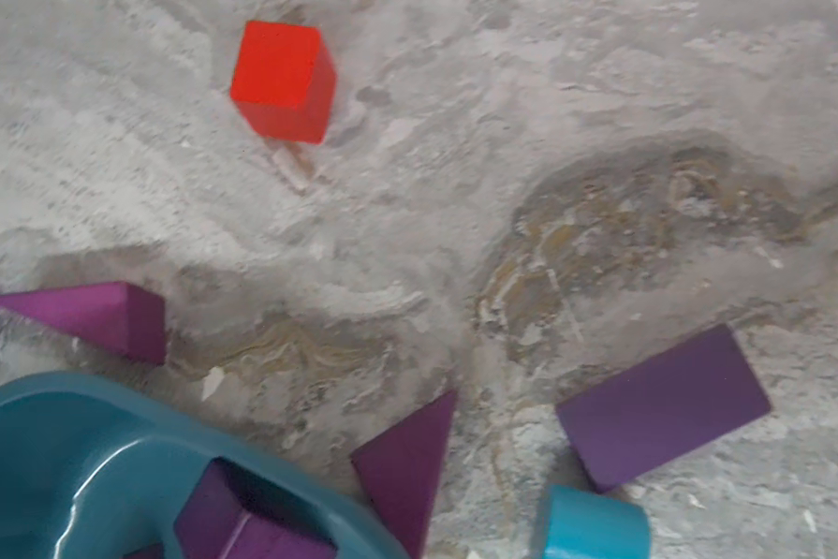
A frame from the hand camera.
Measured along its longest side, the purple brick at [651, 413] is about six centimetres.
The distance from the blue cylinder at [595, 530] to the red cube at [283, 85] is eighteen centimetres.
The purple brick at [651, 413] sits twenty-one centimetres from the camera.
